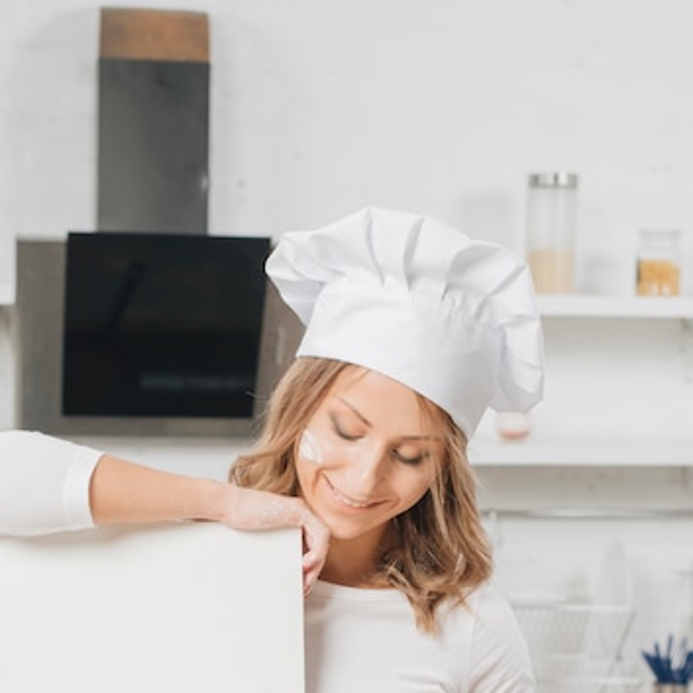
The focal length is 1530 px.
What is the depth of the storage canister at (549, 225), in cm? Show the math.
Edges: (553, 172), (548, 294)
Physical size ≈ 25.1 cm
Apparent size = √((553 - 548)² + (294 - 172)²) = 122 px
Distance = focal length · physical size / apparent size = 1530 · 25.1 / 122 = 314.8 cm
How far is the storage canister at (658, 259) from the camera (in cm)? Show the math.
Edges: (658, 230), (658, 297)
Physical size ≈ 14.1 cm
Apparent size = 297 - 230 = 67 px
Distance = focal length · physical size / apparent size = 1530 · 14.1 / 67 = 322.0 cm
